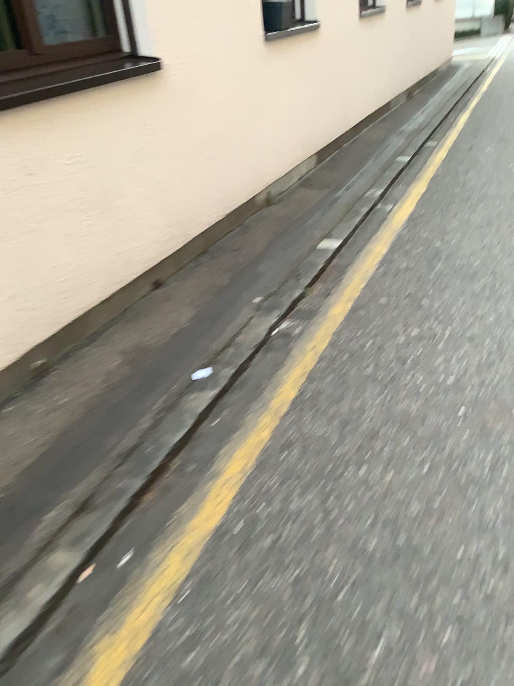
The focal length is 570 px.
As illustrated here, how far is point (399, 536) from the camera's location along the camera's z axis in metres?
1.53

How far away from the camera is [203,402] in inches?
84.1

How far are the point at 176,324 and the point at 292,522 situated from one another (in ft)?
4.27

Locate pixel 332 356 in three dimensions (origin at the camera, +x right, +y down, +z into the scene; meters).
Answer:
(0.32, 0.09, 2.38)

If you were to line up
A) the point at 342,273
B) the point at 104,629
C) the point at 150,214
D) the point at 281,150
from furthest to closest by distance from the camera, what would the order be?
the point at 281,150 → the point at 342,273 → the point at 150,214 → the point at 104,629

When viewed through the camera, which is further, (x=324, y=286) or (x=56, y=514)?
(x=324, y=286)

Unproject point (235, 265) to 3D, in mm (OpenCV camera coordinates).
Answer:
(-116, -401, 3248)

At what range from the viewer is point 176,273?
10.5 feet

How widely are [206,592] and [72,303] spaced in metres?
1.46

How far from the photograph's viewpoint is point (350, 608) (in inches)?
53.3

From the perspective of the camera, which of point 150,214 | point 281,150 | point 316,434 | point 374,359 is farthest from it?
point 281,150

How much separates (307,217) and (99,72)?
6.31 feet

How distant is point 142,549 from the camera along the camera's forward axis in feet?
5.19

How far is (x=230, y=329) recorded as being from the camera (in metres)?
2.62

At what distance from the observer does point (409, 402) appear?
204 cm

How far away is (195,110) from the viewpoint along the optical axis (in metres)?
3.18

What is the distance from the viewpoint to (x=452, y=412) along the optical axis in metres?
1.96

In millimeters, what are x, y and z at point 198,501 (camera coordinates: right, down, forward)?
(-175, 501, 1722)

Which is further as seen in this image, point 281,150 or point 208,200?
point 281,150

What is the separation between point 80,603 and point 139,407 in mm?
791

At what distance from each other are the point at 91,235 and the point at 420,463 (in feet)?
5.48

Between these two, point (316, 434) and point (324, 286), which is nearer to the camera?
point (316, 434)

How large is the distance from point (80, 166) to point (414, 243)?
6.71 feet
